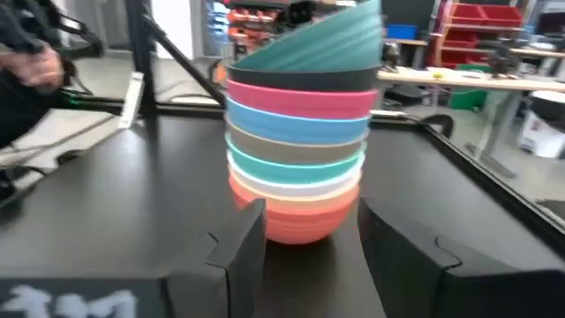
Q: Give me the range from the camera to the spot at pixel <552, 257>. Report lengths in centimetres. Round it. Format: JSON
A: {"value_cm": 34}
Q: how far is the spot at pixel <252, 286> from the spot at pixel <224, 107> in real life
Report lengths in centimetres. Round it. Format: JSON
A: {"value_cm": 69}
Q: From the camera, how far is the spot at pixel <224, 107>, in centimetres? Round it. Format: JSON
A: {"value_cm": 73}
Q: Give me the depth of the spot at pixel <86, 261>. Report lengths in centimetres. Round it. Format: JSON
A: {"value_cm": 29}
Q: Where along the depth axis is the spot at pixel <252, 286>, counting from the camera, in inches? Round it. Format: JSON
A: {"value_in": 3}
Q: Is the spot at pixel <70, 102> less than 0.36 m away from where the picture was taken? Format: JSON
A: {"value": false}
